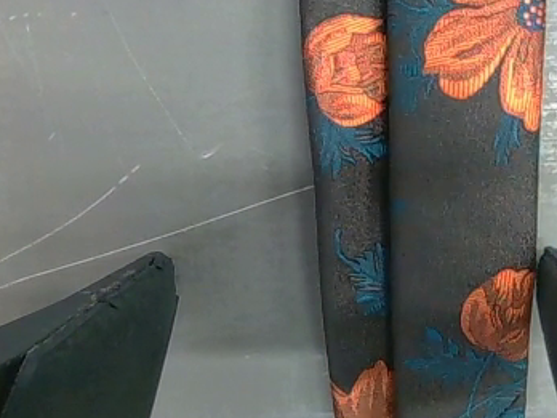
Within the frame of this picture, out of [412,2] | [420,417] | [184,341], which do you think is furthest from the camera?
[184,341]

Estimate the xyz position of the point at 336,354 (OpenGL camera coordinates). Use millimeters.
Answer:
(14, -34, -146)

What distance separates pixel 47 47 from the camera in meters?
0.148

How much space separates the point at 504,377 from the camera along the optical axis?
0.137 meters

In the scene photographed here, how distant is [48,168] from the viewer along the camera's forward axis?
0.155m

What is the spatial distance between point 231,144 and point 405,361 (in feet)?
0.209

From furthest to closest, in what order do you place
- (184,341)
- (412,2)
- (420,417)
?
(184,341) > (420,417) > (412,2)

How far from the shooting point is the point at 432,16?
0.120 m

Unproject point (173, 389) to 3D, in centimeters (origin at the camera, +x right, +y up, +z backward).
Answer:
(-2.6, -4.6, -16.6)

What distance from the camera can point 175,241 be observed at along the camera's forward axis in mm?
156

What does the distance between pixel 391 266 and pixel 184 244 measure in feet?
0.168

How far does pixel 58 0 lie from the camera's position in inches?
5.70

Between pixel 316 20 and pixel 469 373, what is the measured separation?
0.277 feet

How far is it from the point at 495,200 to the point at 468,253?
13 mm

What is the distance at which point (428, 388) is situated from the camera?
0.140 meters

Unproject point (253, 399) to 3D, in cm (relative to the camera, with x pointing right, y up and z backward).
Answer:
(-0.6, -4.9, -16.4)

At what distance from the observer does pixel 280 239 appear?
15.2 cm

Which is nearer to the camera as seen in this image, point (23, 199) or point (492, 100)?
point (492, 100)

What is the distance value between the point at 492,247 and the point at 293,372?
61mm

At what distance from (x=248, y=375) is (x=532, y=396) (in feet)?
0.238

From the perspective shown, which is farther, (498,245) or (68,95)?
(68,95)

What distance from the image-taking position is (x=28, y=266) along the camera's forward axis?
0.530ft

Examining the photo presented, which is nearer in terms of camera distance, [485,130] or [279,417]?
[485,130]
